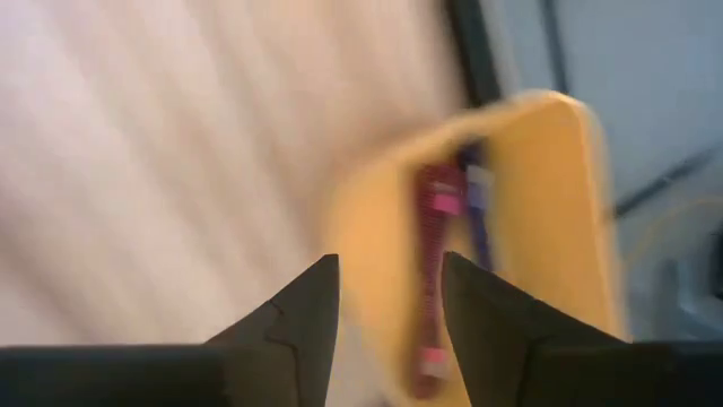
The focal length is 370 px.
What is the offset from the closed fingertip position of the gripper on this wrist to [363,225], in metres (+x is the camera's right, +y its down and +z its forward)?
(-0.008, -0.006, 0.122)

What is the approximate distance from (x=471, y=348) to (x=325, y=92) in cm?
16.4

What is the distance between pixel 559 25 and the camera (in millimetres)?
278

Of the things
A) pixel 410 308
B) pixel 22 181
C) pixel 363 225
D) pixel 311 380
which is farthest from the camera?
pixel 410 308

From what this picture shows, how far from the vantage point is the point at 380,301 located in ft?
0.813

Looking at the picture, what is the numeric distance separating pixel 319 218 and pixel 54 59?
0.146 m

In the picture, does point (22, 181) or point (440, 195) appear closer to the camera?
point (22, 181)

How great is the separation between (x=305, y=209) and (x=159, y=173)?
7.9 centimetres

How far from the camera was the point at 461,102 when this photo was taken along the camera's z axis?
0.241 metres

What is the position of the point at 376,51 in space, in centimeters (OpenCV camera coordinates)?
(1.1, -9.0, 21.4)

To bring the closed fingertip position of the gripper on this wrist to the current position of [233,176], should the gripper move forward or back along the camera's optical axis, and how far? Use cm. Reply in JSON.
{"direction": "forward", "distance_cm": 9.0}

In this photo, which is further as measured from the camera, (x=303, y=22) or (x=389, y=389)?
(x=389, y=389)

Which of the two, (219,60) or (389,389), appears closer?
(219,60)

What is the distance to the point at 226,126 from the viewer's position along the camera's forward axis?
193 millimetres

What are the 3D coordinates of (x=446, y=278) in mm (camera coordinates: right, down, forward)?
(24, 20, 99)

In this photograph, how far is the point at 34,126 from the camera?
164 mm

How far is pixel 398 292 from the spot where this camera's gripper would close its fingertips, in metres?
0.148

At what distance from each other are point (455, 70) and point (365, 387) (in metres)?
0.224

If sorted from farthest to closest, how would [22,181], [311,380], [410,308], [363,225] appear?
[410,308], [363,225], [22,181], [311,380]

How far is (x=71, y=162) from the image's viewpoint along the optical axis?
171 mm

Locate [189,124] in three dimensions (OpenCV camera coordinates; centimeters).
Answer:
(-8.6, -4.1, 18.6)

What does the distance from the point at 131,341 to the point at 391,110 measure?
19.7 centimetres

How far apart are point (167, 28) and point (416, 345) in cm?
24.3

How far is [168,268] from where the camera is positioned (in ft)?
0.643

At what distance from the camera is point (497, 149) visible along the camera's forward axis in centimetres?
24.1

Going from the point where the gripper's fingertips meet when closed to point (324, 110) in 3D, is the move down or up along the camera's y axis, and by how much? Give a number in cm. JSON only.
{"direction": "up", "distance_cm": 7.3}

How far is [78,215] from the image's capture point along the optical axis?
17.6 centimetres
